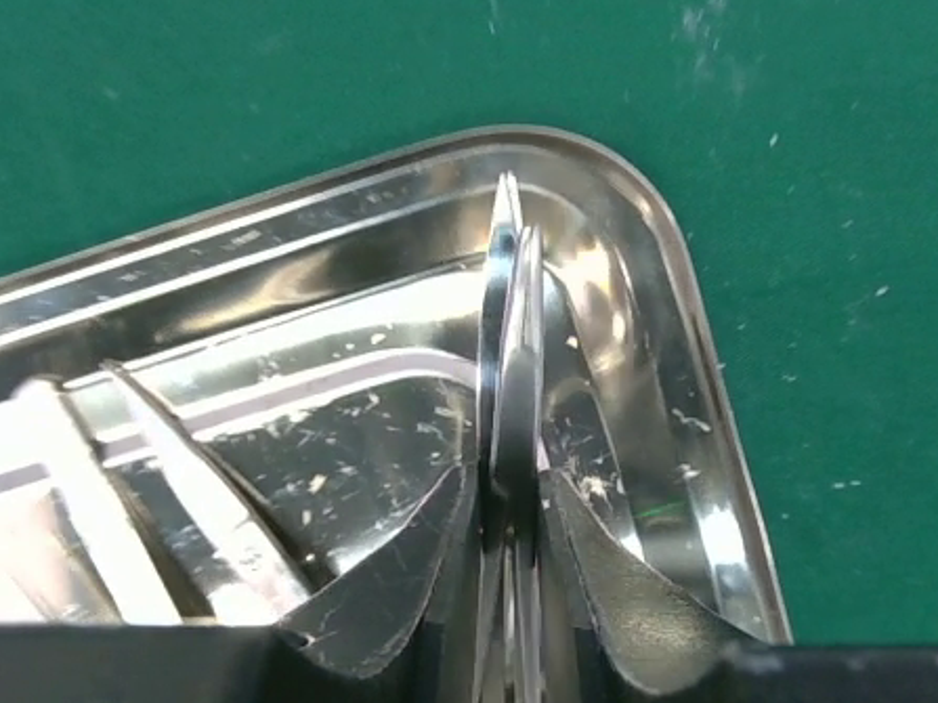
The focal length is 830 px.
- distance, fingertips to the green cloth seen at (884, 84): 0.105 m.
- remaining end effector advance to the shiny steel tray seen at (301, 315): 0.033 m.
